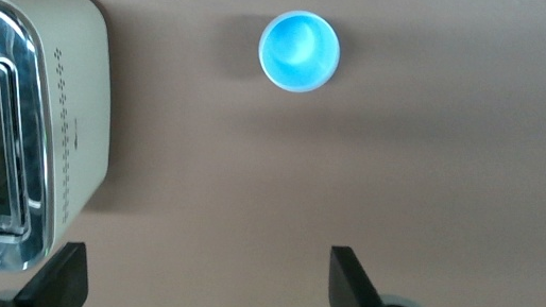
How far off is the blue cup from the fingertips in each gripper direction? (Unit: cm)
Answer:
8.2 centimetres to the right, 11.5 centimetres up and 30.9 centimetres forward from the fingertips.
